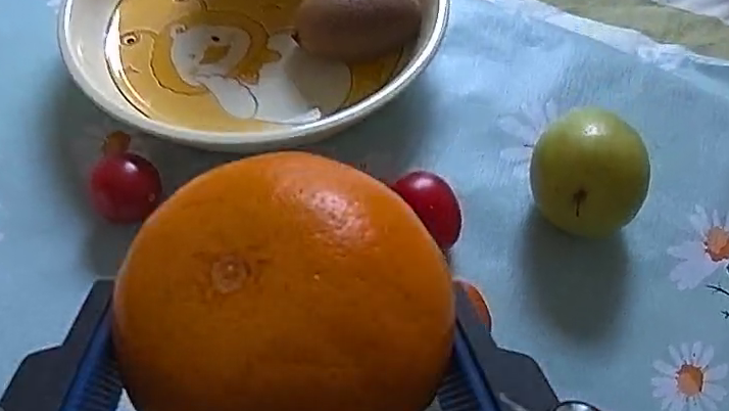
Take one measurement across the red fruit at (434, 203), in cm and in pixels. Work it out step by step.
Physical span: about 3.3 cm
Endpoints: (409, 173), (459, 234)
Span in pixels = sqrt((459 - 409)^2 + (234 - 173)^2) = 79 px
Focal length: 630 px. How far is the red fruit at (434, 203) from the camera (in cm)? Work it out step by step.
Depth = focal length * physical span / span in pixels = 630 * 3.3 / 79 = 26.3 cm
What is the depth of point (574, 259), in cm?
25.2
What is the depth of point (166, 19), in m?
0.345
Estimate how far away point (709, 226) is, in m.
0.254
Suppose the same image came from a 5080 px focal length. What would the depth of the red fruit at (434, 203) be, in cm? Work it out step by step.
Depth = focal length * physical span / span in pixels = 5080 * 3.3 / 79 = 212.2 cm
